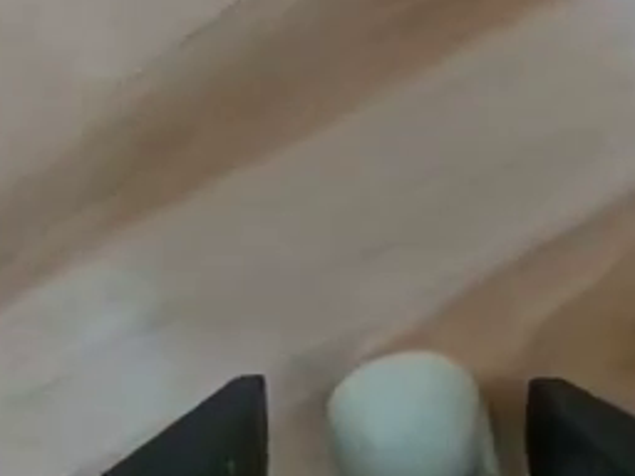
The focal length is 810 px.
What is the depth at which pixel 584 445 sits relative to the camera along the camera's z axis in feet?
0.280

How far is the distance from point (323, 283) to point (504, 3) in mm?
44

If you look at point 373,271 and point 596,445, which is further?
point 373,271

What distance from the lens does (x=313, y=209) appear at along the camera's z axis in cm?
11.0

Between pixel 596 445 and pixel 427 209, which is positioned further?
pixel 427 209

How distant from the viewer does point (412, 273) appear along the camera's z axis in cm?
11.0

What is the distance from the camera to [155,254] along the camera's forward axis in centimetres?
11.6

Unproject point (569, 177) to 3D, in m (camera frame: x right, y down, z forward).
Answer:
(0.032, -0.008, 0.104)

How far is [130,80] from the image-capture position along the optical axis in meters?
0.110

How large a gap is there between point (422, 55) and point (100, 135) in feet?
0.149

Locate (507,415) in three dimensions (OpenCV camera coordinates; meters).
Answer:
(0.027, 0.025, 0.113)

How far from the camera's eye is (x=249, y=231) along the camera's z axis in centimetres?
11.3

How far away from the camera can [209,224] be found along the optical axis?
113 millimetres

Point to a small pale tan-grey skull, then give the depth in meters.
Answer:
(417,447), 0.102 meters

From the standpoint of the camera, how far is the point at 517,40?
0.330 feet

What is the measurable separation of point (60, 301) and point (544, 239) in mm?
70

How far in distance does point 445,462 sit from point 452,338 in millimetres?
18
